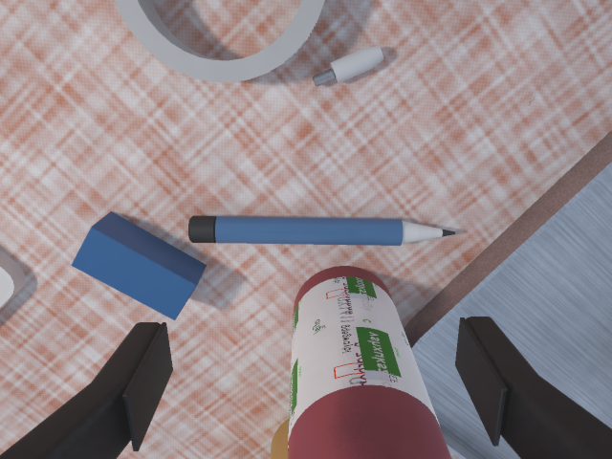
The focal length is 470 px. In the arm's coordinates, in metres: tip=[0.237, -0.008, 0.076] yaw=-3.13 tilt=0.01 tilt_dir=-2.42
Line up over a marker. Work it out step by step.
Marker: pixel (308, 230)
Where the gripper would land: (308, 219)
Gap right in the image ≈ 0.000 m
Gap up in the image ≈ -0.005 m
Image right, in the arm's axes = (cos(yaw), sin(yaw)) = (cos(-3.13), sin(-3.13)) = (-1.000, -0.012)
Image up, in the arm's axes = (-sin(yaw), cos(yaw)) = (0.012, -1.000)
Move = gap right × image right + gap up × image up = 0.000 × (-1.000, -0.012) + (-0.005) × (0.012, -1.000) = (0.000, 0.005) m
New position = tip + move = (0.237, -0.008) + (0.000, 0.005) = (0.237, -0.003) m
Distance to move = √(0.000² + 0.005²) = 0.005 m
Lined up before the move (within 0.02 m)? 0.005 < 0.02, so yes
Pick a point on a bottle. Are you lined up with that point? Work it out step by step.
Bottle: pixel (356, 375)
Where the gripper would land: (308, 219)
Gap right in the image ≈ 0.017 m
Gap up in the image ≈ -0.032 m
Image right, in the arm's axes = (cos(yaw), sin(yaw)) = (cos(-3.13), sin(-3.13)) = (-1.000, -0.012)
Image up, in the arm's axes = (-sin(yaw), cos(yaw)) = (0.012, -1.000)
Move = gap right × image right + gap up × image up = 0.017 × (-1.000, -0.012) + (-0.032) × (0.012, -1.000) = (-0.017, 0.032) m
New position = tip + move = (0.237, -0.008) + (-0.017, 0.032) = (0.220, 0.024) m
Distance to move = √((-0.017)² + 0.032²) = 0.036 m
Lined up (within 0.02 m)? 0.036 ≥ 0.02, so no
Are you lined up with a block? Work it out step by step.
Block: pixel (139, 265)
Where the gripper would land: (308, 219)
Gap right in the image ≈ -0.087 m
Gap up in the image ≈ -0.017 m
Image right, in the arm's axes = (cos(yaw), sin(yaw)) = (cos(-3.13), sin(-3.13)) = (-1.000, -0.012)
Image up, in the arm's axes = (-sin(yaw), cos(yaw)) = (0.012, -1.000)
Move = gap right × image right + gap up × image up = -0.087 × (-1.000, -0.012) + (-0.017) × (0.012, -1.000) = (0.087, 0.018) m
New position = tip + move = (0.237, -0.008) + (0.087, 0.018) = (0.324, 0.010) m
Distance to move = √(0.087² + 0.018²) = 0.089 m
Lined up (within 0.02 m)? 0.089 ≥ 0.02, so no
